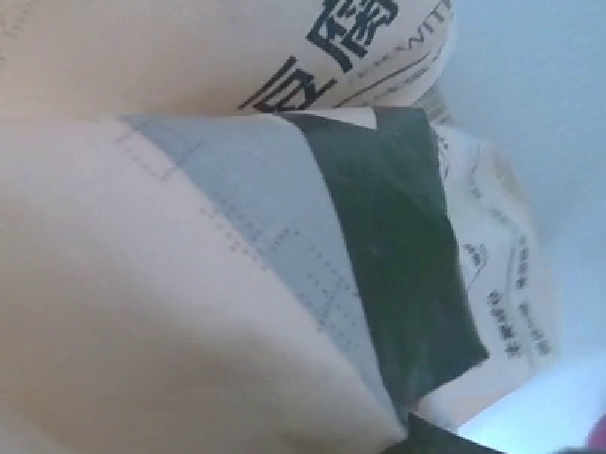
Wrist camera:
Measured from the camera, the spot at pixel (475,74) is 25.7 centimeters away.
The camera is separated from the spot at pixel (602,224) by 25.0 centimeters.
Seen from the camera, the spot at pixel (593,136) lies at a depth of 25.0 centimeters.
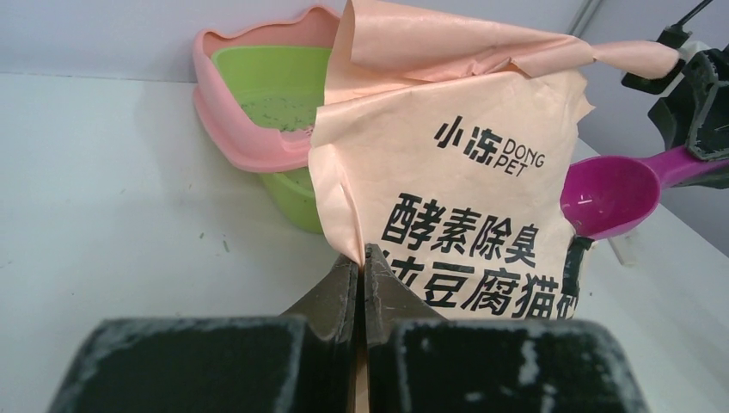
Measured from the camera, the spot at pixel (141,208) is 38.7 centimeters away.
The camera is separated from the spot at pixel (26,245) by 32.7 centimeters.
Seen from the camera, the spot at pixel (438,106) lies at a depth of 12.7 centimeters.
